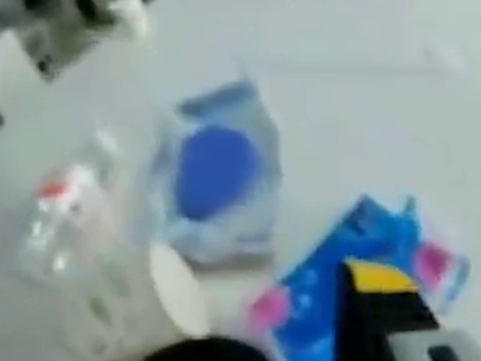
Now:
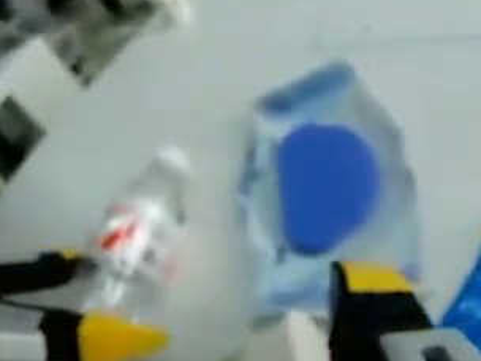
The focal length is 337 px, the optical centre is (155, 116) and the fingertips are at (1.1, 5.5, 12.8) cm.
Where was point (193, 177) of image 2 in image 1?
[119, 158]
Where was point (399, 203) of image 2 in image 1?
[267, 188]
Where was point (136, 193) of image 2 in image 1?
[71, 162]
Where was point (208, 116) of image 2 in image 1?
[141, 114]
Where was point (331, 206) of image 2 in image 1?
[215, 185]
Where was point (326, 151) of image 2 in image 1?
[220, 146]
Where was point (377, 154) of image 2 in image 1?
[258, 152]
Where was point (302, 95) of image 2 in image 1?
[214, 104]
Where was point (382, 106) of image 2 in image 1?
[271, 117]
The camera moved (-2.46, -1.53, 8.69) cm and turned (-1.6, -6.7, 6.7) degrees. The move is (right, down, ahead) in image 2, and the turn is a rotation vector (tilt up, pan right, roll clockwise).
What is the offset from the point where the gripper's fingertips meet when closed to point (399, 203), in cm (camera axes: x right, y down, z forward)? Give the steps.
In image 1: (267, 188)
Lens distortion: too large to triangulate
Estimated depth ≈ 16.4 cm
Right of the camera ≈ 15.1 cm
Down from the camera ≈ 5.4 cm
Offset = (right, down, depth) − fingertips = (15.1, 5.4, 16.4) − (1.1, 5.5, 12.8) = (14.0, -0.1, 3.6) cm
Between the fingers? no
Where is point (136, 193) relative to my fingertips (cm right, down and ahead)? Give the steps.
In image 1: (71, 162)
Lens distortion: small
Corrected for the turn = (71, 162) rotated by (1.6, 6.7, -6.7) degrees = (117, 159)
Parallax in y = 159 − 193 = -34 px
Pixels from centre = 159 − 116 = 43 px
Depth = (focal length × move down − pixels from centre × move ahead) ÷ parallax = (337 × (-1.53) − 43 × 8.69) ÷ (-34) = (-515.61 − 373.67) ÷ (-34) = -889.28 ÷ (-34) = 26.2 cm
Right of the camera ≈ -1.5 cm
Down from the camera ≈ 6.2 cm
Offset = (right, down, depth) − fingertips = (-1.5, 6.2, 26.2) − (1.1, 5.5, 12.8) = (-2.6, 0.7, 13.4) cm
Between the fingers? no
